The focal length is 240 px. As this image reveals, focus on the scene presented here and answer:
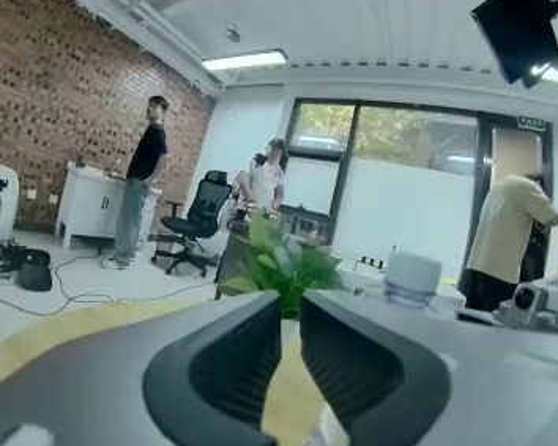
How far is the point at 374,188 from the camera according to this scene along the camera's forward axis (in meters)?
2.878

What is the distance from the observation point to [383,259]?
2.798m

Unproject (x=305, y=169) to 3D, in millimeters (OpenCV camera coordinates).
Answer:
(366, -757, 3298)

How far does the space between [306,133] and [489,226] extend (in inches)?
104.77

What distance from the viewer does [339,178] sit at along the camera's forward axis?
3.017m

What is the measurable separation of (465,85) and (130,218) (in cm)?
388.8

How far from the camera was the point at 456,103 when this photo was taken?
226.1 cm

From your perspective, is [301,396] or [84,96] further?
[84,96]

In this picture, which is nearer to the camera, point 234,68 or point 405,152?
point 405,152

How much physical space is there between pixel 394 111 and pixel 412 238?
1.711 meters

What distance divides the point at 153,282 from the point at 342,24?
10.668ft

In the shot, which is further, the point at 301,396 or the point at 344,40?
the point at 344,40

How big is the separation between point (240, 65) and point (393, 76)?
6.258ft

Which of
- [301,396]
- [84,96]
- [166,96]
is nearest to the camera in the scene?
[301,396]

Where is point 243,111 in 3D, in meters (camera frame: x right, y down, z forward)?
(-0.603, -1.801, 3.577)

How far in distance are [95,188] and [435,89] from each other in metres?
4.099

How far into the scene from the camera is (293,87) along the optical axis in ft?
10.504

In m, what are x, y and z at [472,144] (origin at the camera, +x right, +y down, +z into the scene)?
(2.399, -0.898, 2.306)

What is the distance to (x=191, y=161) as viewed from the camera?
12.358 ft

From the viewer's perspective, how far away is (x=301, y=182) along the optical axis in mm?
3314

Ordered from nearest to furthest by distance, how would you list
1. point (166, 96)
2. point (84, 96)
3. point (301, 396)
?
point (301, 396) → point (84, 96) → point (166, 96)

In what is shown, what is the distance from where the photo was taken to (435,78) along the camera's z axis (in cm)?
211.3

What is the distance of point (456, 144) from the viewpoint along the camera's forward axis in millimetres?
2403
